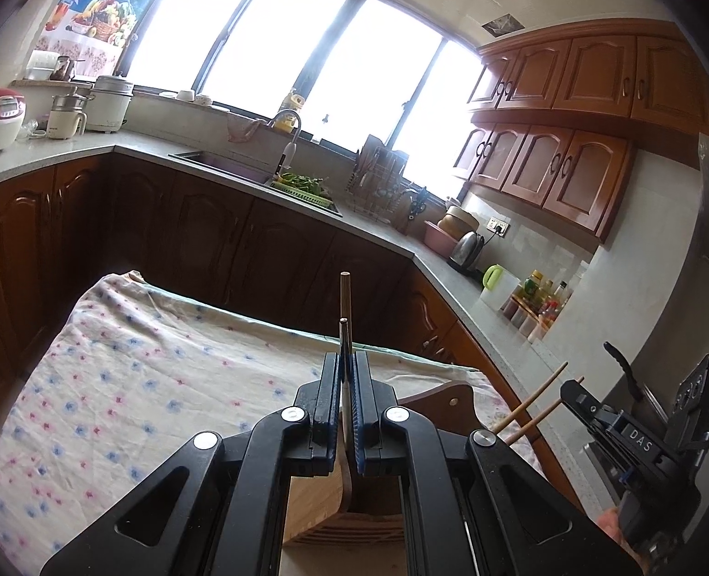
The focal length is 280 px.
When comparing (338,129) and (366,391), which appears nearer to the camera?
(366,391)

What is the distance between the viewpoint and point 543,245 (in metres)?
1.19

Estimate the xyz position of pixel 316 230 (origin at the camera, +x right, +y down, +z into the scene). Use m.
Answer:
(-0.153, -0.228, 1.113)

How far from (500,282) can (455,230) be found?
21.91 inches

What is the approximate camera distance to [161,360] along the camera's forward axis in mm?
268

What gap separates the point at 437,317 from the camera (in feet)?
3.11

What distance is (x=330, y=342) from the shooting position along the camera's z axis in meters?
0.44

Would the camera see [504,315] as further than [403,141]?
No

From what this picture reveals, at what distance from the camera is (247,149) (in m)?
1.35

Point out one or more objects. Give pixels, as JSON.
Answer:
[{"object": "holder", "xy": [351, 506]}]

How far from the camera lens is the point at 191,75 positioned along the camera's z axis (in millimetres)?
1202

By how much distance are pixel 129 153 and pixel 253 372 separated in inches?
44.01

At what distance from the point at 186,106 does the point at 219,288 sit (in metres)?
1.12

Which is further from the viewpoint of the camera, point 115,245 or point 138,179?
point 115,245

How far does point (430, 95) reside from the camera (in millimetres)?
1561

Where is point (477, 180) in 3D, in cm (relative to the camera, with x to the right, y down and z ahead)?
(67.4, -58.5, 137.1)

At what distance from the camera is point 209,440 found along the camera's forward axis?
6.0cm

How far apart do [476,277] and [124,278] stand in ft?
4.90
